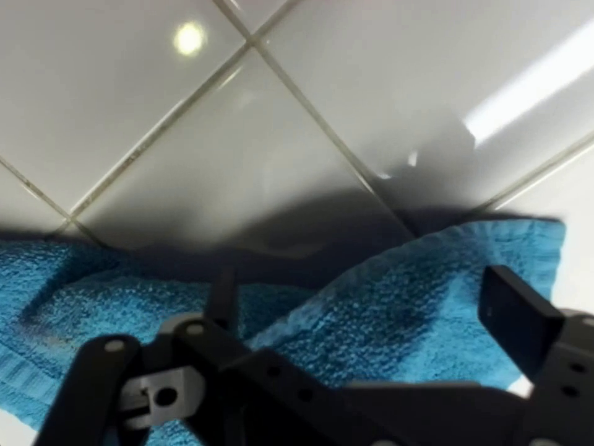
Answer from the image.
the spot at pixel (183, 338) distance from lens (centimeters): 10.9
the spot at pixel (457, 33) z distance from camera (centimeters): 16.4
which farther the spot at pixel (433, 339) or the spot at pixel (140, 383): spot at pixel (433, 339)
